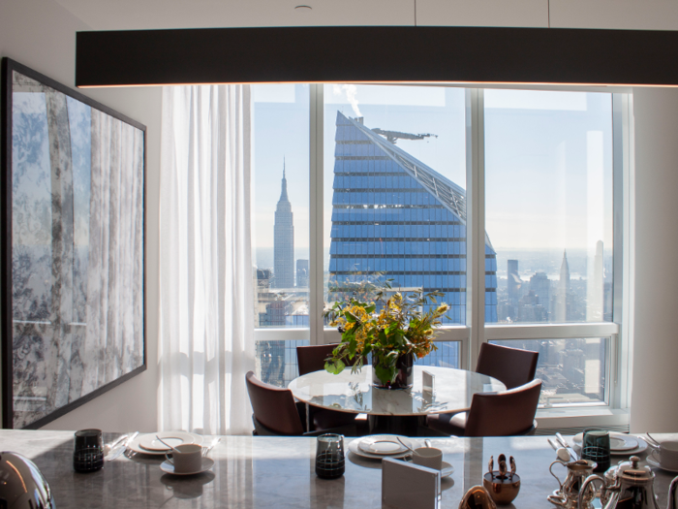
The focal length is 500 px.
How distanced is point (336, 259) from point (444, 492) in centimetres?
299

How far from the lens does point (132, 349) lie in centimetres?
346

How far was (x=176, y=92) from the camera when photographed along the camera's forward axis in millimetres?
3943

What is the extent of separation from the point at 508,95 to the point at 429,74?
10.5 feet

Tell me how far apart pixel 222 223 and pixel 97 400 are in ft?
5.05

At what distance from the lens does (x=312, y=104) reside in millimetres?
4176

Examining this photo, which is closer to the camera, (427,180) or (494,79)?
(494,79)

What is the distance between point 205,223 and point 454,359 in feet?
7.73

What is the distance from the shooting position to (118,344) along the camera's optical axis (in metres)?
3.25

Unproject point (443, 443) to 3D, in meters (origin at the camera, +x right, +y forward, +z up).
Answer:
(0.34, 1.67, -0.62)

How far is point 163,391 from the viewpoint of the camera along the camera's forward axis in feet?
13.1

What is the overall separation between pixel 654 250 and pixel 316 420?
3020 millimetres

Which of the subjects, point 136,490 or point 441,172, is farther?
point 441,172

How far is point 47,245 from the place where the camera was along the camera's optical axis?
8.11ft

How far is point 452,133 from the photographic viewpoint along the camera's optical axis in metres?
4.31

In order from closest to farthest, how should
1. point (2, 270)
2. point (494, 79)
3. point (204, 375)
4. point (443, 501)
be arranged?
point (443, 501) < point (494, 79) < point (2, 270) < point (204, 375)

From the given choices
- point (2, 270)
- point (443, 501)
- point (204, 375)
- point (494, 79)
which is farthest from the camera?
point (204, 375)

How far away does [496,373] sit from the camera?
348 centimetres

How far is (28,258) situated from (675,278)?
446cm

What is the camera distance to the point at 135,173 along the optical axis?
11.4 ft

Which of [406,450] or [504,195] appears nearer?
[406,450]

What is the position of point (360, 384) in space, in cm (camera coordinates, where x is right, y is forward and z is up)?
(13, 294, -76)

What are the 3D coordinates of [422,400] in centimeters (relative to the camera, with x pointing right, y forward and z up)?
(43, 261, -75)
